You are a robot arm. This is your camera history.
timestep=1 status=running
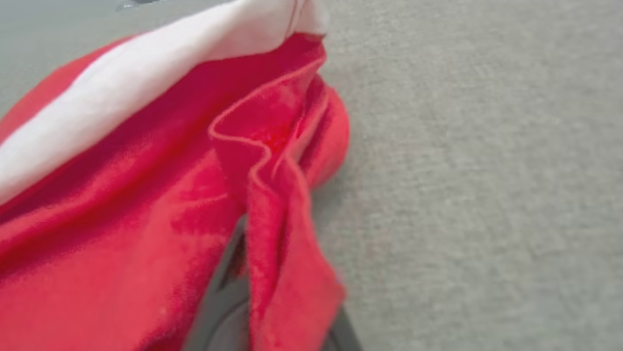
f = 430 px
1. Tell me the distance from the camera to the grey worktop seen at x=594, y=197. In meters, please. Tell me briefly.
The grey worktop seen at x=594, y=197 sits about 0.114 m away.
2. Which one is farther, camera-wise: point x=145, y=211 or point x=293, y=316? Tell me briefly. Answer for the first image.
Point x=145, y=211 is deeper.
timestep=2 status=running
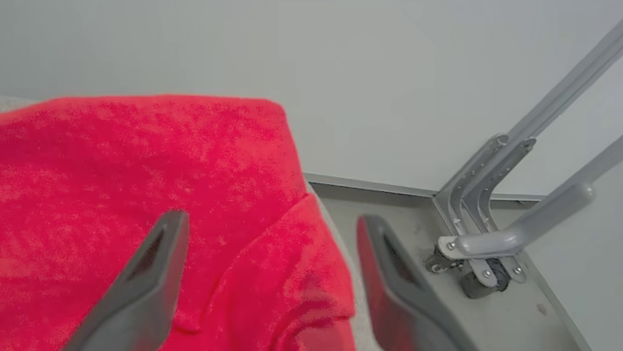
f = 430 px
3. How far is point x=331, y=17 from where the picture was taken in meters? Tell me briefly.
I'd estimate 0.521 m.
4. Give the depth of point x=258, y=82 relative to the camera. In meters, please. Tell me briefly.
I'd estimate 0.559 m.
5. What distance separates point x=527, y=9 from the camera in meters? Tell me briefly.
Looks like 0.585 m.
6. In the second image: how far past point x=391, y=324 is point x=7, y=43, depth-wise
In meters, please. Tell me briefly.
Close to 0.350 m.
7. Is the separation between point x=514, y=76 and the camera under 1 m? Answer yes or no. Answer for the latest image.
yes
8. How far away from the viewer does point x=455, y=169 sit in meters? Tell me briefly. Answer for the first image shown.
Point x=455, y=169 sits about 0.125 m away.
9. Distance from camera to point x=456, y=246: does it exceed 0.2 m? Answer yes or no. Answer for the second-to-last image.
no
